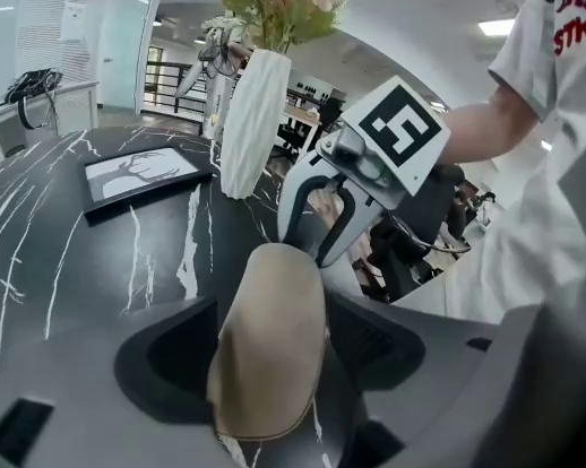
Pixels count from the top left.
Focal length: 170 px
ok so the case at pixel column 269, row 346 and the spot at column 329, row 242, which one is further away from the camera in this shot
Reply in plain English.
The spot at column 329, row 242, I'd say.
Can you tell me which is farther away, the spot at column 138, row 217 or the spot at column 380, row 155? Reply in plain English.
The spot at column 138, row 217 sits farther back.
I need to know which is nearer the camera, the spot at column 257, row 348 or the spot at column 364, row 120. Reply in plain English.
The spot at column 257, row 348 is in front.
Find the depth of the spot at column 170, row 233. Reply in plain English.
The spot at column 170, row 233 sits about 0.171 metres away.
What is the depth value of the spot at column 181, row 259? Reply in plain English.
About 0.160 metres from the camera.
